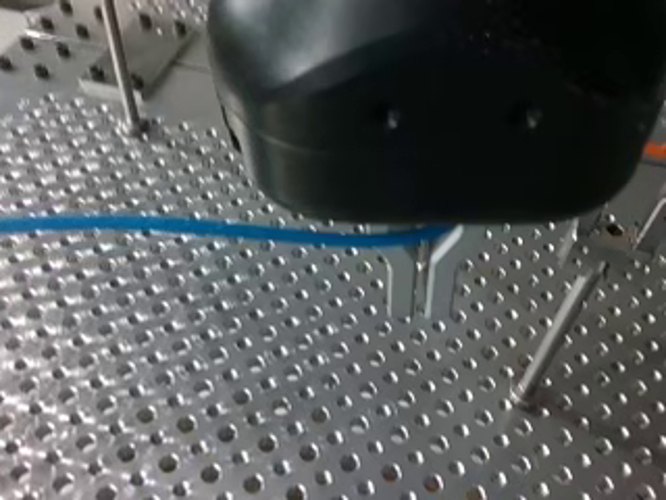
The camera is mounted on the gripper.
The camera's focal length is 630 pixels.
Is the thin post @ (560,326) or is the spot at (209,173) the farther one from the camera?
spot at (209,173)
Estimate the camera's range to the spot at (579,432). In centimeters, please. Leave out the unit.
31.0
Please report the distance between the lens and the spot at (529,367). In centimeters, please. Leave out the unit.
30.4
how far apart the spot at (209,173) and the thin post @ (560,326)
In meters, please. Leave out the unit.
0.251
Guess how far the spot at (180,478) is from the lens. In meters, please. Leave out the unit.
0.289
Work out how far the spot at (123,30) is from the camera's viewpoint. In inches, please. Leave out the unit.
20.7
